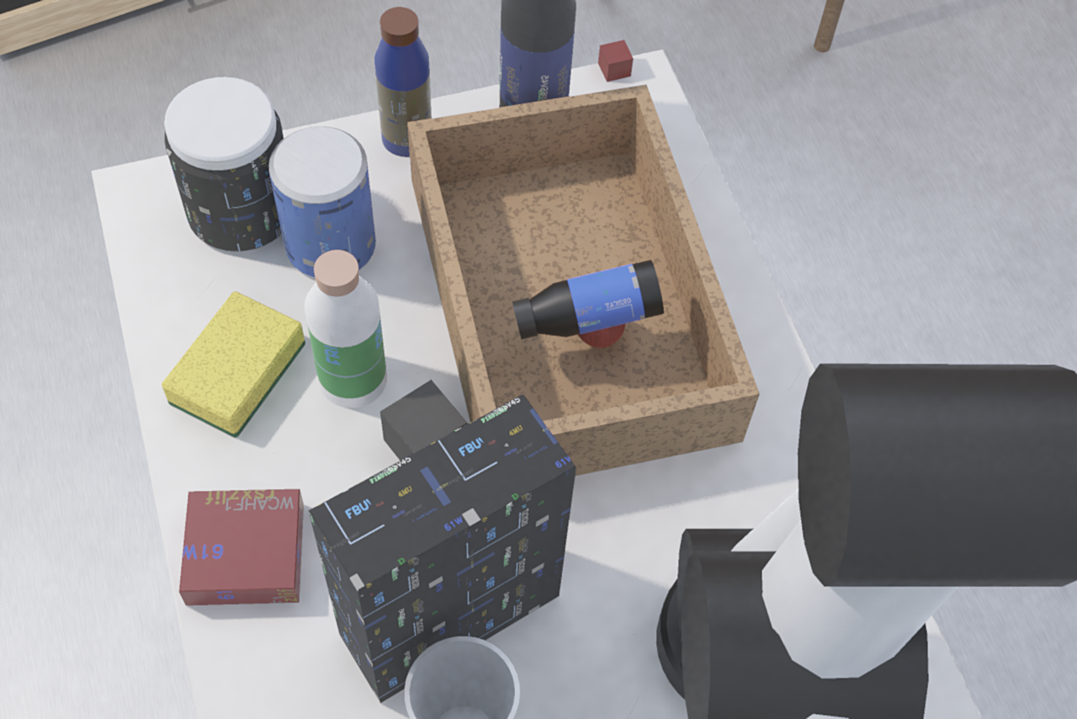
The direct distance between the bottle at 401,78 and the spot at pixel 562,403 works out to 29.0 cm.
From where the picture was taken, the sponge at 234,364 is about 105.7 cm away.
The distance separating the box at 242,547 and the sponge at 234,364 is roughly 14.9 cm.
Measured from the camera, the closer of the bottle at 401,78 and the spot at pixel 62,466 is the bottle at 401,78.
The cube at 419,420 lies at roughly 102.0 cm from the camera.
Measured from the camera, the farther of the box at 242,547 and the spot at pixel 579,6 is the spot at pixel 579,6.
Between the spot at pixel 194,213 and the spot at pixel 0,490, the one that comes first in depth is the spot at pixel 194,213.
